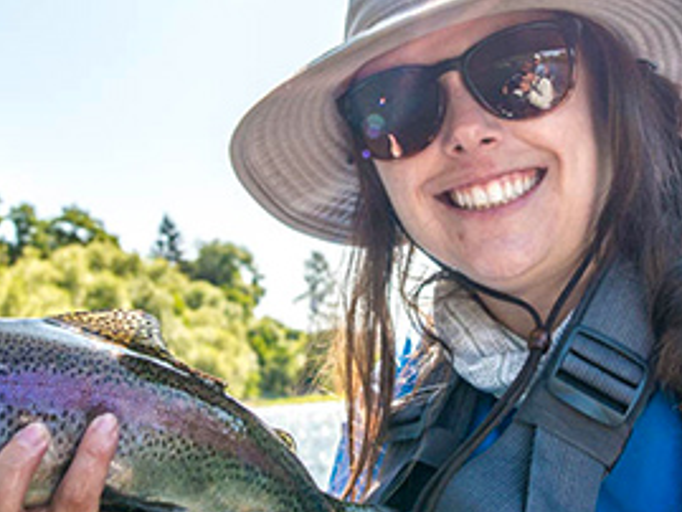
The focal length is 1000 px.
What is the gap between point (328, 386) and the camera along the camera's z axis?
347 centimetres

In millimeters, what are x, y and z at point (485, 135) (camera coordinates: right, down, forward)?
(360, -301, 2485)

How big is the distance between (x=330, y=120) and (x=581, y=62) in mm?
889

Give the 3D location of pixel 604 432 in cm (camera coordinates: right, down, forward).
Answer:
(55, 36, 210)

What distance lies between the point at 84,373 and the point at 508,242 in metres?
1.06

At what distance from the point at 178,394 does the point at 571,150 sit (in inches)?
44.9

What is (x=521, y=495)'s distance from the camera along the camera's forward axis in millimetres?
2158

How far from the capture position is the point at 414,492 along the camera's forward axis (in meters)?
2.59

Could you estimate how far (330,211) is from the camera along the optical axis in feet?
11.9

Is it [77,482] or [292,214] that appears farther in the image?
[292,214]

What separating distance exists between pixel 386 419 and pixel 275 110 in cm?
99

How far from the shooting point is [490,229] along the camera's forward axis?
2498mm

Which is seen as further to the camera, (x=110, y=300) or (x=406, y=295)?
(x=110, y=300)

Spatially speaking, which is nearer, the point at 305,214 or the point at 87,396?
the point at 87,396

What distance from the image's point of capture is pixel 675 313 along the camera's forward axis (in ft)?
7.23

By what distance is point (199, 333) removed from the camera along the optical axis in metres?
79.6

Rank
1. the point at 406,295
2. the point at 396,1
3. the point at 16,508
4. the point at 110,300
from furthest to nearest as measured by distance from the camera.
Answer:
the point at 110,300
the point at 406,295
the point at 396,1
the point at 16,508

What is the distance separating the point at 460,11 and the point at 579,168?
0.50 metres

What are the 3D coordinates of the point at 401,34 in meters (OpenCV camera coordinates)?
(0.16, -0.58, 2.59)

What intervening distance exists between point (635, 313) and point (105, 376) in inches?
47.7

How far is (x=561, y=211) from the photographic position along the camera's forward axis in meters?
2.51

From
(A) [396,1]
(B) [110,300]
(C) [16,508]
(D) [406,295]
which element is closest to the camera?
(C) [16,508]

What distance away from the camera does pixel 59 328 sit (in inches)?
93.1
